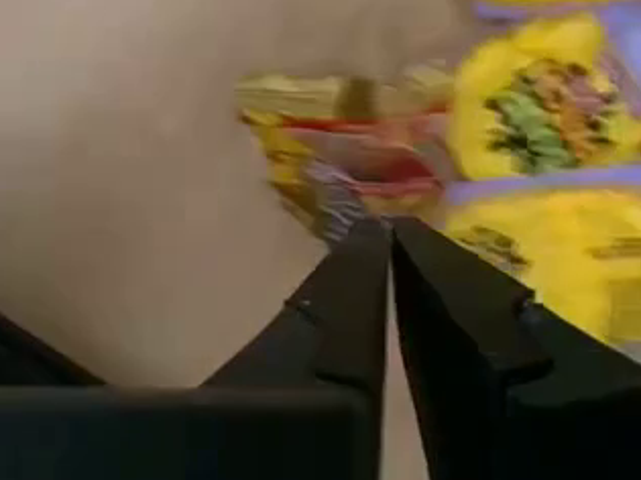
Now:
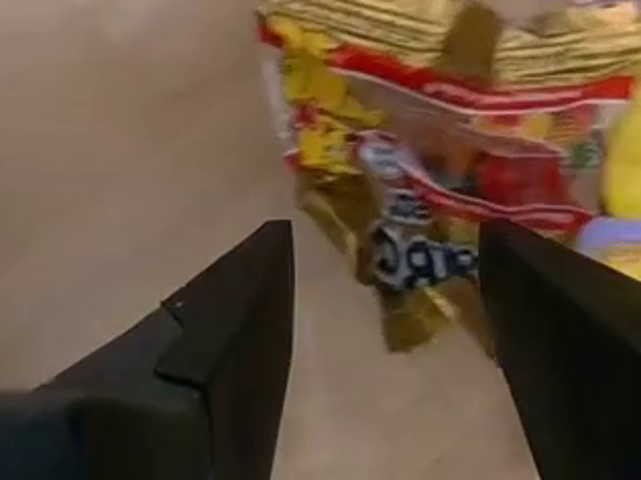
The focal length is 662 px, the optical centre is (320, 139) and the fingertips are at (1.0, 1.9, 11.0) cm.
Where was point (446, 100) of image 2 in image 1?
[350, 133]
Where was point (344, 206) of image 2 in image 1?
[301, 200]
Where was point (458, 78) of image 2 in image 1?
[354, 120]
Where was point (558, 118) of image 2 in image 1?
[411, 130]
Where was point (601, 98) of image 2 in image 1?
[430, 114]
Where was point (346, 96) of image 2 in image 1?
[293, 142]
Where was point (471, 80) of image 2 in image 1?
[361, 119]
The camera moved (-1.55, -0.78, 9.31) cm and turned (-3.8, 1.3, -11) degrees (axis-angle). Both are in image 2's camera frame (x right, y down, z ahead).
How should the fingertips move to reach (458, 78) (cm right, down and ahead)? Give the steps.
Match in image 1: (354, 120)
Lens distortion: small
Corrected for the turn = (354, 120) rotated by (3.8, -1.3, 11) degrees = (346, 82)
Parallax in x = 346 - 458 = -112 px
Pixels from centre = 346 - 320 = 26 px
Depth = (focal length * move right - pixels from centre * move ahead) / parallax = (662 * (-1.55) - 26 * 9.31) / (-112) = (-1026.1 - 242.06) / (-112) = -1268.16 / (-112) = 11.3 cm
Right of the camera = (x - centre x) * depth / focal length = (458 - 320) * 11.3 / 662 = 2.4 cm
Down from the camera = (y - centre y) * depth / focal length = (78 - 139) * 11.3 / 662 = -1.0 cm
From the fingertips = (right, down, depth) - fingertips = (2.4, -1.0, 11.3) - (1.0, 1.9, 11.0) = (1.4, -2.9, 0.3) cm
Between the fingers? no
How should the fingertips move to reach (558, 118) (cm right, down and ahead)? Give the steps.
Match in image 1: (411, 130)
Lens distortion: small
Corrected for the turn = (411, 130) rotated by (3.8, -1.3, 11) degrees = (400, 102)
Parallax in x = 400 - 558 = -158 px
Pixels from centre = 400 - 320 = 80 px
Depth = (focal length * move right - pixels from centre * move ahead) / parallax = (662 * (-1.55) - 80 * 9.31) / (-158) = (-1026.1 - 744.8) / (-158) = -1770.9 / (-158) = 11.2 cm
Right of the camera = (x - centre x) * depth / focal length = (558 - 320) * 11.2 / 662 = 4.0 cm
Down from the camera = (y - centre y) * depth / focal length = (118 - 139) * 11.2 / 662 = -0.4 cm
From the fingertips = (right, down, depth) - fingertips = (4.0, -0.4, 11.2) - (1.0, 1.9, 11.0) = (3.0, -2.3, 0.2) cm
Between the fingers? no
